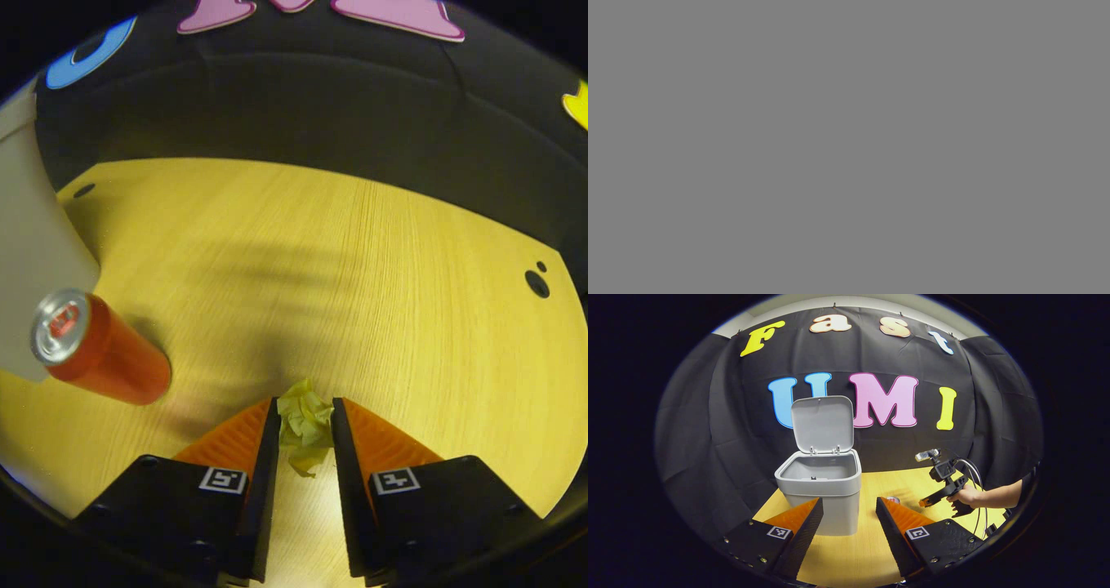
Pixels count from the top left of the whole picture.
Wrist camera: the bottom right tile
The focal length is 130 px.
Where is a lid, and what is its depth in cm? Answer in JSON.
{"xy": [822, 423], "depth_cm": 40.0}
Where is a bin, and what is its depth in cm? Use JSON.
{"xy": [819, 489], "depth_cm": 25.0}
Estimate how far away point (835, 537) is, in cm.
35.1
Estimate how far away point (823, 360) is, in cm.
51.1
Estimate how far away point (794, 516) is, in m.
0.098
